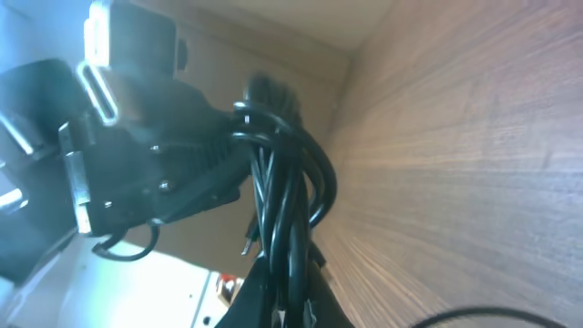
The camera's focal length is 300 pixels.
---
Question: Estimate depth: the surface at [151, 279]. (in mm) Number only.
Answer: 2333

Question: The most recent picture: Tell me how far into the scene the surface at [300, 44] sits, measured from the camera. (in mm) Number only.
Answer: 904

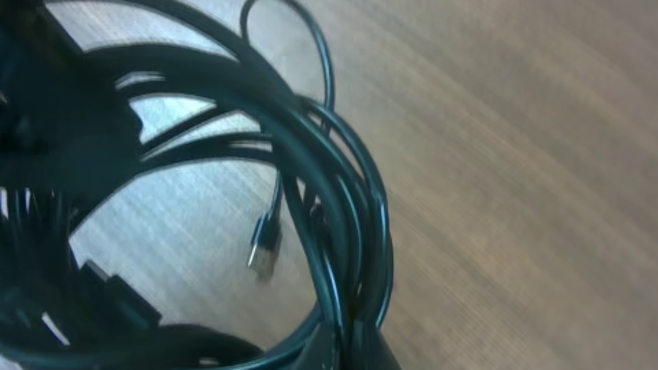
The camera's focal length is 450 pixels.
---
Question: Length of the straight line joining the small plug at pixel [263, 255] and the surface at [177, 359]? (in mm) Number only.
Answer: 158

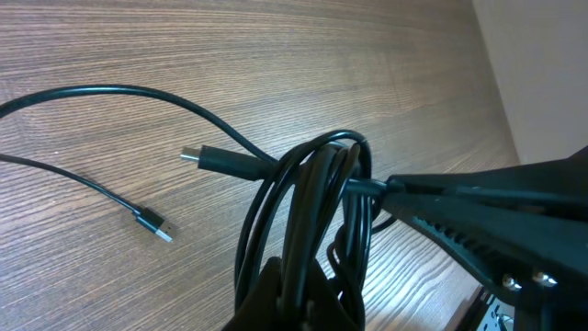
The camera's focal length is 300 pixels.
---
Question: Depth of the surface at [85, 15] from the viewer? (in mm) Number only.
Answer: 222

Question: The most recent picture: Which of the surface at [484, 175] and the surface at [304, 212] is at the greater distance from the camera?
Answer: surface at [484, 175]

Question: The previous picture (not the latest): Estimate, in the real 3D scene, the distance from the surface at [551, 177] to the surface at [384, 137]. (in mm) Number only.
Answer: 113

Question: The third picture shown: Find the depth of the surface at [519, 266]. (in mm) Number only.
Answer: 108

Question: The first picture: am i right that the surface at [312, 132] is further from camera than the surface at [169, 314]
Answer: No

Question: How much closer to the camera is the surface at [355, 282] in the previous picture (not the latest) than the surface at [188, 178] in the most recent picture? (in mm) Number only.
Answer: 148

